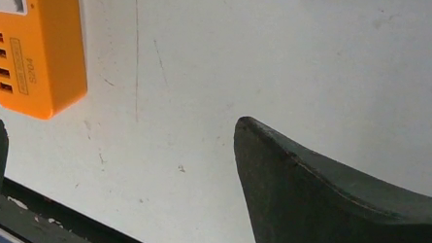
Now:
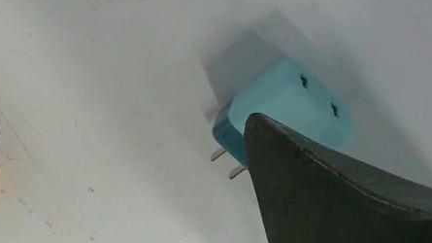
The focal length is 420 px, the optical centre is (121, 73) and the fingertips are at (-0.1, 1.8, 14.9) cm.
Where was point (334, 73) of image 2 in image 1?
out of view
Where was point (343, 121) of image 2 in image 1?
out of view
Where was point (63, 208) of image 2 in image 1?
[132, 160]
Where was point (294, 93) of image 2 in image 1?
out of view
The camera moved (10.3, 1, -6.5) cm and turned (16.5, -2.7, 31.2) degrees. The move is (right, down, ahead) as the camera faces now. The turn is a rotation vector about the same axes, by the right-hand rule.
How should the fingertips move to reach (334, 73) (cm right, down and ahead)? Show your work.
Match in image 1: out of view, so can't triangulate
Estimated depth ≈ 18.4 cm
Right of the camera = (x - centre x) · depth / focal length = (334 - 121) · 18.4 / 420 = 9.3 cm
Down from the camera = (y - centre y) · depth / focal length = (73 - 73) · 18.4 / 420 = 0.0 cm
From the fingertips = (right, down, depth) - fingertips = (9.3, 0.0, 18.4) - (-0.1, 1.8, 14.9) = (9.4, -1.8, 3.5) cm
If I closed now, would that point be between the fingertips? no
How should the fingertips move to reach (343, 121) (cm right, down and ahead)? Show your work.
Match in image 1: out of view, so can't triangulate
Estimated depth ≈ 17.4 cm
Right of the camera = (x - centre x) · depth / focal length = (343 - 121) · 17.4 / 420 = 9.2 cm
Down from the camera = (y - centre y) · depth / focal length = (121 - 73) · 17.4 / 420 = 2.0 cm
From the fingertips = (right, down, depth) - fingertips = (9.2, 2.0, 17.4) - (-0.1, 1.8, 14.9) = (9.3, 0.2, 2.5) cm
If I closed now, would that point be between the fingertips? no
